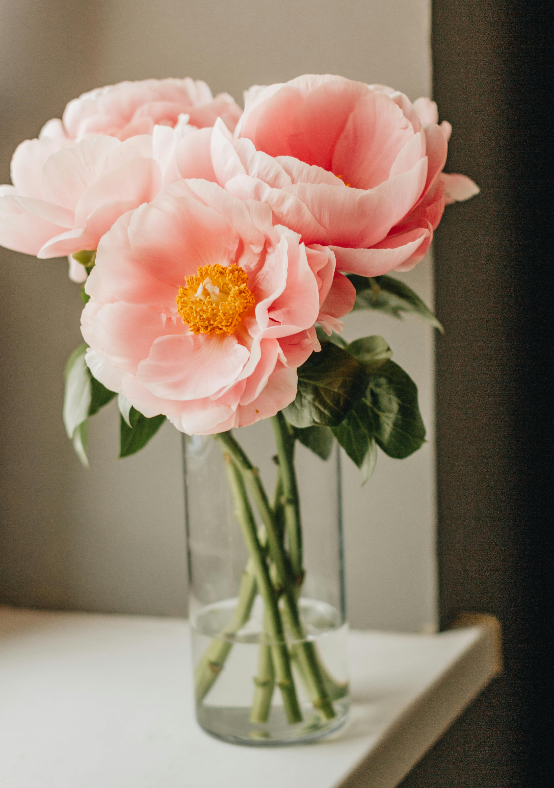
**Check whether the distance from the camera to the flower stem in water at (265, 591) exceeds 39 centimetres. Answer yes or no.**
yes

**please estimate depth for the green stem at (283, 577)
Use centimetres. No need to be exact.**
62

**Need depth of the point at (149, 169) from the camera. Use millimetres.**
536

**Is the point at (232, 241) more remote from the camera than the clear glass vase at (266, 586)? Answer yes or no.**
no

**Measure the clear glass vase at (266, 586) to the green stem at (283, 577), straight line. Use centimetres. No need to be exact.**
1

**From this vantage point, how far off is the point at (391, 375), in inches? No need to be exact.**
23

